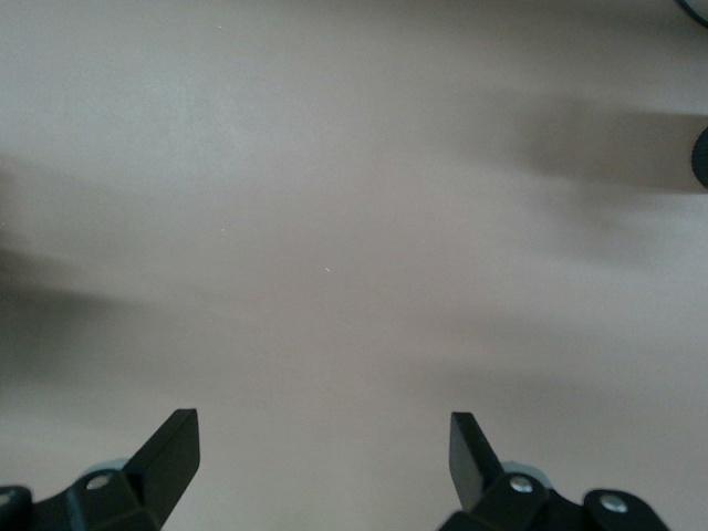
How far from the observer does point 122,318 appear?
0.598m

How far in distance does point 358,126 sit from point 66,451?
0.635m

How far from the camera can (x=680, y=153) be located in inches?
21.26

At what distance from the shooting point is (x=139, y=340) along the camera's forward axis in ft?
1.974

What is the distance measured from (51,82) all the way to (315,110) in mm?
348

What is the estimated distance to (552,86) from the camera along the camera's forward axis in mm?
534

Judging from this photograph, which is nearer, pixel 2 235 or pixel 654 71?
pixel 654 71

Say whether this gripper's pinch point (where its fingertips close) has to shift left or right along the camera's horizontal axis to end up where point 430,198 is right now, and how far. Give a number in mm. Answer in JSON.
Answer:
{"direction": "right", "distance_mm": 107}

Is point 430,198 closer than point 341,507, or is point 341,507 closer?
point 430,198

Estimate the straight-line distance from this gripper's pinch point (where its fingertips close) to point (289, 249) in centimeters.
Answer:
42.7

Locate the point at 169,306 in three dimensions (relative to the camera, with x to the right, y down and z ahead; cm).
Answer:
(-26.0, 5.5, 59.3)

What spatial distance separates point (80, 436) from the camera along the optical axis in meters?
0.627

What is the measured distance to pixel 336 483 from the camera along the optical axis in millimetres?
624

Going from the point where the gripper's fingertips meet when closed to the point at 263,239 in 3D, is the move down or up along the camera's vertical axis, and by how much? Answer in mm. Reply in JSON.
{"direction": "up", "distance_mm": 97}

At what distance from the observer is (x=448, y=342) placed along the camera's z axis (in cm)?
58.7

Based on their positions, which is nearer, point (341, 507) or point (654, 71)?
point (654, 71)

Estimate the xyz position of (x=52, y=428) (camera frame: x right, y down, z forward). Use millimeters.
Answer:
(-449, 239, 626)

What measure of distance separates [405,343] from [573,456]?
0.962 ft

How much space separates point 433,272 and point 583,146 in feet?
0.819

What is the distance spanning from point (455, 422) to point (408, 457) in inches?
20.60

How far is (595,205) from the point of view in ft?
1.814

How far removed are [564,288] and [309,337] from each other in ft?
1.153

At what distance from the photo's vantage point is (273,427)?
24.18 inches

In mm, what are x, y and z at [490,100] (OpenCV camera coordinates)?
(169, -211, 539)

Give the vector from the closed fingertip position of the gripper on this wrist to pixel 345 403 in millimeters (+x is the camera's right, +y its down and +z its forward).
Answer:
(-5, 133, 441)
